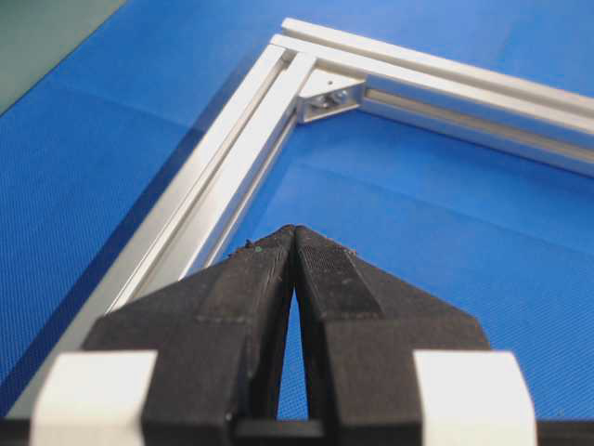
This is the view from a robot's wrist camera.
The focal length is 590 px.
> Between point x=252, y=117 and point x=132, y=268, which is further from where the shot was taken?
point x=252, y=117
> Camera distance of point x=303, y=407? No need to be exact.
22 cm
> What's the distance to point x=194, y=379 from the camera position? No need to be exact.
6 cm
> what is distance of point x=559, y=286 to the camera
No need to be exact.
27 cm
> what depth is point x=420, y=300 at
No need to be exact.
8 cm
